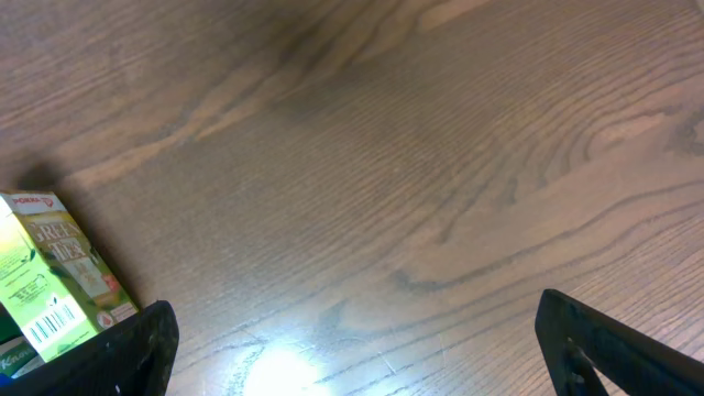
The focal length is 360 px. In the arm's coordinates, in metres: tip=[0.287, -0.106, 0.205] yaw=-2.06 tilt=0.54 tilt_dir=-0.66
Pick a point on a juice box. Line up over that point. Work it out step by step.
Juice box: pixel (64, 298)
Where the gripper would land: (325, 262)
Gap right in the image ≈ -0.175 m
Gap up in the image ≈ -0.020 m
Image right, in the arm's axes = (cos(yaw), sin(yaw)) = (cos(-2.06), sin(-2.06)) = (-0.470, -0.883)
Image up, in the arm's axes = (-sin(yaw), cos(yaw)) = (0.883, -0.470)
Move = gap right * image right + gap up * image up = -0.175 * (-0.470, -0.883) + (-0.020) * (0.883, -0.470) = (0.065, 0.164) m
Goal = tip + move = (0.287, -0.106) + (0.065, 0.164) = (0.352, 0.058) m
Length of the move = sqrt(0.065^2 + 0.164^2) = 0.176 m
Lined up already (within 0.02 m)? 0.176 >= 0.02, so no
